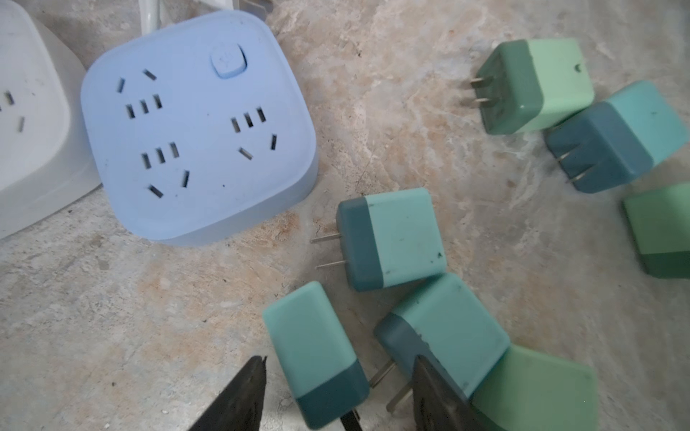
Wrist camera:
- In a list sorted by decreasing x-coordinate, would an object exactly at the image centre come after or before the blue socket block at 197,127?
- before
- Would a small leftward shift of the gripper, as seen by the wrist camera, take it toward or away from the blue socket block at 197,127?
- toward
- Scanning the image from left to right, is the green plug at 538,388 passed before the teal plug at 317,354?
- no
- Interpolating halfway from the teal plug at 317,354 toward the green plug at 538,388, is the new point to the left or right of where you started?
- right
